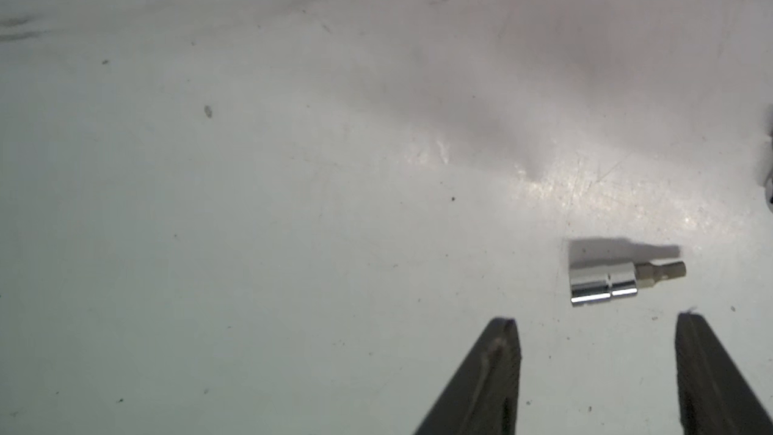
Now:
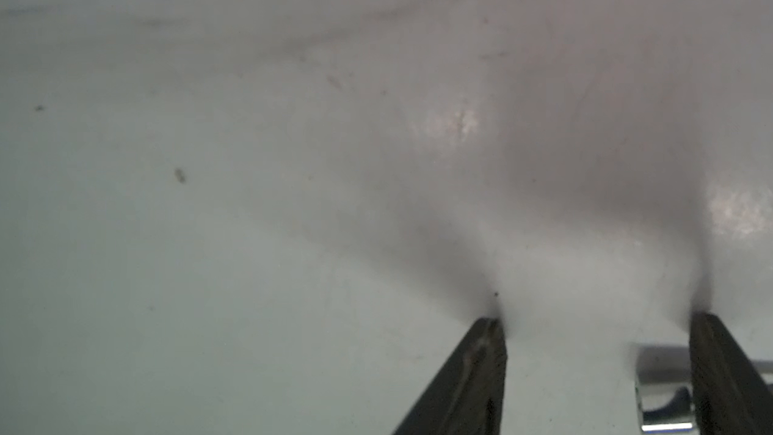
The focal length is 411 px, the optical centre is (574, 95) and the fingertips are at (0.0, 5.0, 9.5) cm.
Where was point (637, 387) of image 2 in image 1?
[570, 278]
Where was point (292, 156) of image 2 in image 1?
[295, 89]
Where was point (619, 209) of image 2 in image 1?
[538, 117]
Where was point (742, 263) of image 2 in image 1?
[635, 156]
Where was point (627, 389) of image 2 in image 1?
[564, 282]
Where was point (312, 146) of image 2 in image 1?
[309, 80]
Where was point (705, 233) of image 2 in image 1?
[603, 133]
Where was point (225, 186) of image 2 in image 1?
[242, 118]
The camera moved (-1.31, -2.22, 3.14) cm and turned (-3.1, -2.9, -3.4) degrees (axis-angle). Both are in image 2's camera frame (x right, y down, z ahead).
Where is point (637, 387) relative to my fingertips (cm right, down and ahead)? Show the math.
Match in image 1: (570, 278)
Lens distortion: small
Corrected for the turn = (570, 278) rotated by (3.1, 2.9, 3.4) degrees = (581, 252)
Shift in y = 252 - 387 = -135 px
Pixels from centre = 252 - 95 = 157 px
Depth = (focal length · move down - pixels from centre · move ahead) / shift = (411 · (-2.22) - 157 · 3.14) / (-135) = (-912.42 - 492.98) / (-135) = -1405.4 / (-135) = 10.4 cm
Right of the camera ≈ 1.6 cm
Down from the camera ≈ 6.9 cm
From the fingertips = (right, down, depth) - fingertips = (1.6, 6.9, 10.4) - (0.0, 5.0, 9.5) = (1.6, 1.9, 0.9) cm
Between the fingers? no
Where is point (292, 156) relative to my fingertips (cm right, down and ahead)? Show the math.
Match in image 1: (295, 89)
Lens distortion: small
Corrected for the turn = (295, 89) rotated by (3.1, 2.9, 3.4) degrees = (325, 52)
Shift in y = 52 - 156 = -104 px
Pixels from centre = 52 - 95 = -43 px
Depth = (focal length · move down - pixels from centre · move ahead) / shift = (411 · (-2.22) - (-43) · 3.14) / (-104) = (-912.42 - (-135.02)) / (-104) = -777.4 / (-104) = 7.5 cm
Right of the camera = (x - centre x) · depth / focal length = (292 - 574) · 7.5 / 411 = -5.1 cm
Down from the camera = (y - centre y) · depth / focal length = (156 - 95) · 7.5 / 411 = 1.1 cm
From the fingertips = (right, down, depth) - fingertips = (-5.1, 1.1, 7.5) - (0.0, 5.0, 9.5) = (-5.1, -3.9, -2.0) cm
Between the fingers? no
